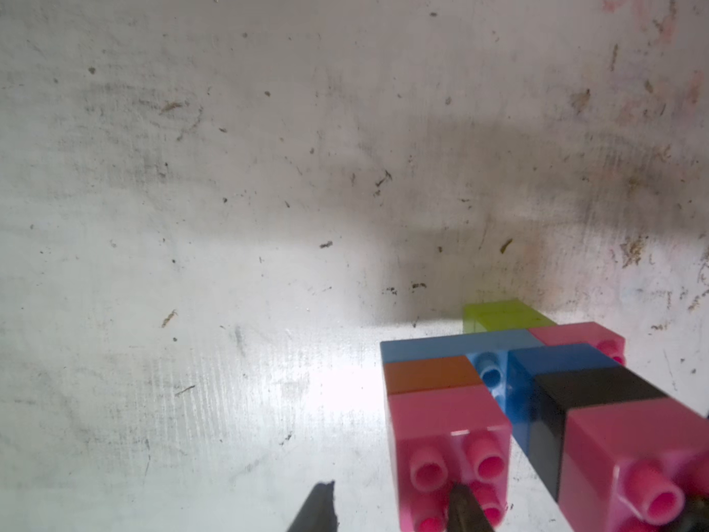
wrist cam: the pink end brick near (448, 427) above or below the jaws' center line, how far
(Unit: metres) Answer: 0.021 up
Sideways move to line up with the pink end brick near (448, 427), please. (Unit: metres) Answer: 0.015 to the right
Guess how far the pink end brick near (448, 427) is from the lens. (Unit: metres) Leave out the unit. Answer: 0.090
